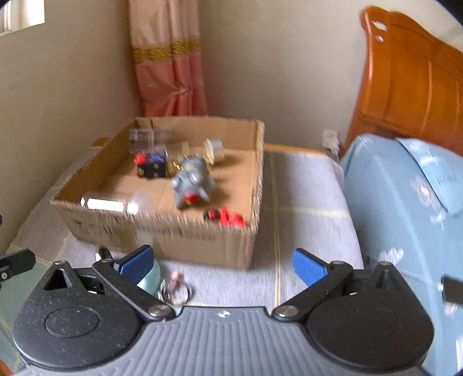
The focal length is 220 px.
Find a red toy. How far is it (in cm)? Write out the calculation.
Location: (230, 218)
Edges: (207, 211), (244, 221)
Size in pixels = √((244 - 207)² + (221 - 211)²) = 38 px
Actual size ≈ 4.3 cm
Depth = focal length × actual size / size in pixels = 220 × 4.3 / 38 = 24.9 cm
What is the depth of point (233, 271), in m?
0.235
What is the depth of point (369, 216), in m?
0.608
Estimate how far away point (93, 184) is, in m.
0.289
